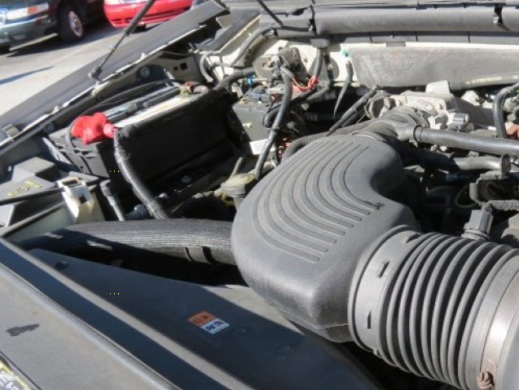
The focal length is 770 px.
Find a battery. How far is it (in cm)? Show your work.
Position in the image: (157, 142)
Edge pixels: (69, 161), (227, 129)
Size in pixels = √((227 - 69)² + (161 - 129)²) = 161 px
Physical size ≈ 29.7 cm
Depth = focal length × physical size / size in pixels = 770 × 29.7 / 161 = 142.0 cm
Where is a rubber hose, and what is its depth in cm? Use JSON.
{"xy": [514, 147], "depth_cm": 100.3}
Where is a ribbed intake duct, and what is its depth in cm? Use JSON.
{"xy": [436, 301], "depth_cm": 80.4}
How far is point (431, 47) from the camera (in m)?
1.20
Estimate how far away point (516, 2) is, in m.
1.05
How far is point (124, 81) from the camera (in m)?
1.52
